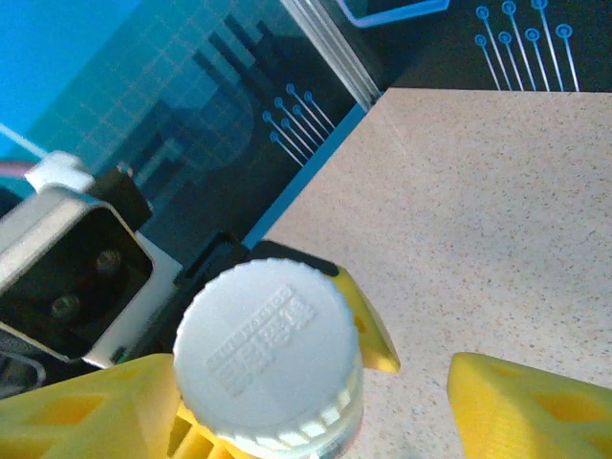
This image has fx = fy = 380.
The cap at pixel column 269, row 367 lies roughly 1.9 cm from the fingertips.
